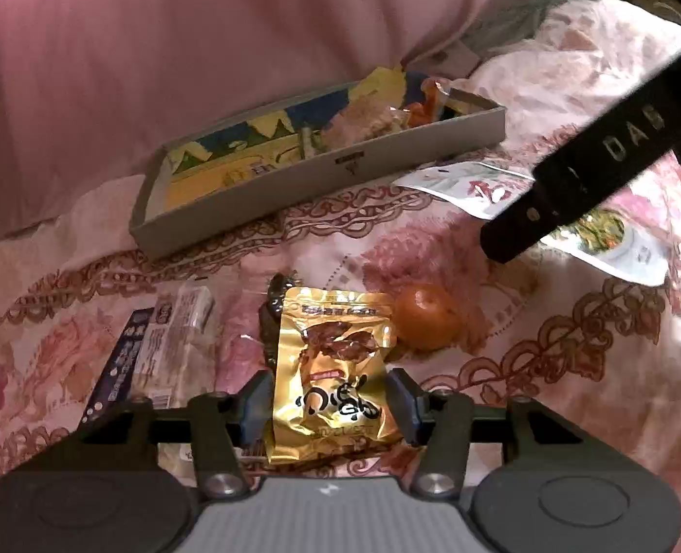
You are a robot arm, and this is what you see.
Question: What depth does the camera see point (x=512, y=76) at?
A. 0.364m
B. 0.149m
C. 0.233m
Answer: A

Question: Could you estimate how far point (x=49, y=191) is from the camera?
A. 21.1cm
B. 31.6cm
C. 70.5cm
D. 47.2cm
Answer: D

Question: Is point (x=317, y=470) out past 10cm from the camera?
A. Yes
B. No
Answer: A

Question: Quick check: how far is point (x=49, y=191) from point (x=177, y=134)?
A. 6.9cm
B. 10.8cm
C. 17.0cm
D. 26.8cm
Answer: D

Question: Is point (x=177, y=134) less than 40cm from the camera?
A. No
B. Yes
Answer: A

